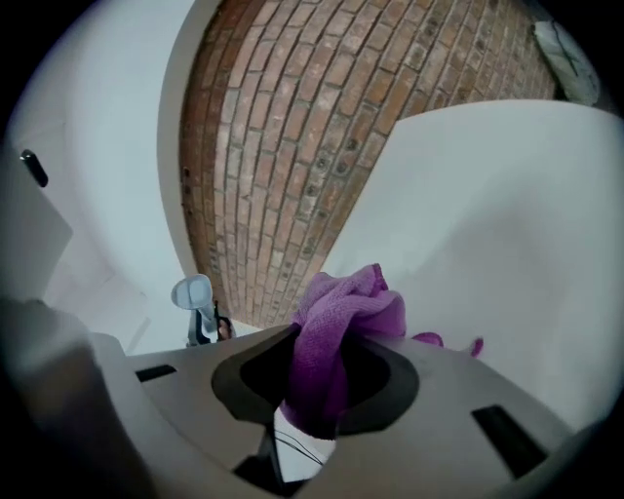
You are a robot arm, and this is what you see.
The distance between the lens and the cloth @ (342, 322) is 3.0in.
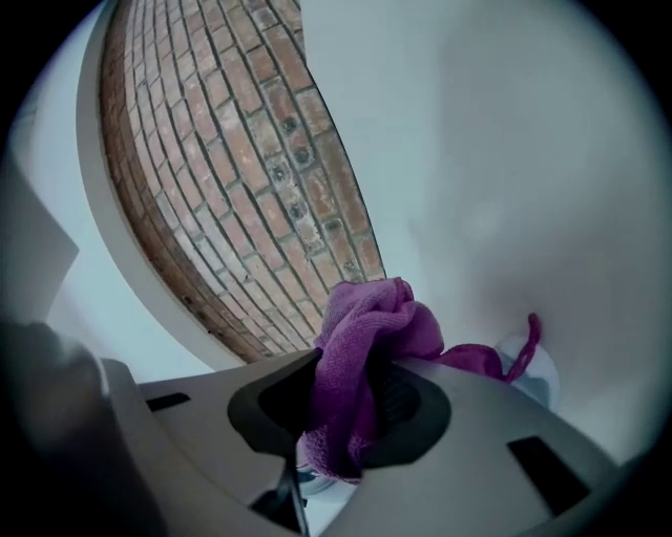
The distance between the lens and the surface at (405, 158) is 5.6in.
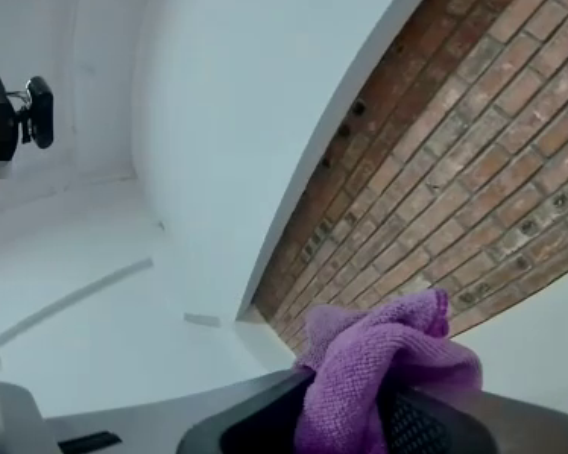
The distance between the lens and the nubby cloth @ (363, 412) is 2.5in.
